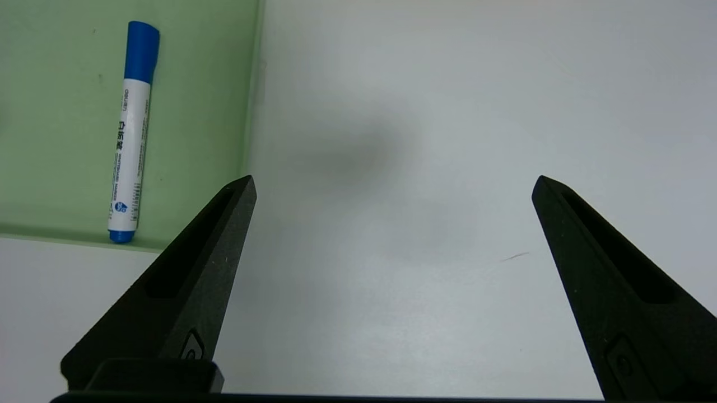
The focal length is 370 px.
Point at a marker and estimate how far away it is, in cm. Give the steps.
Pixel: (143, 34)
Endpoints: (120, 242), (144, 23)
Span in pixels = sqrt((144 - 120)^2 + (242 - 23)^2) = 220 px
True span ≈ 14.7 cm
Depth = focal length * true span / span in pixels = 370 * 14.7 / 220 = 24.7 cm
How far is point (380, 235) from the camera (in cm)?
26.6
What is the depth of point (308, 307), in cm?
26.1
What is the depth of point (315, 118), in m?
0.27
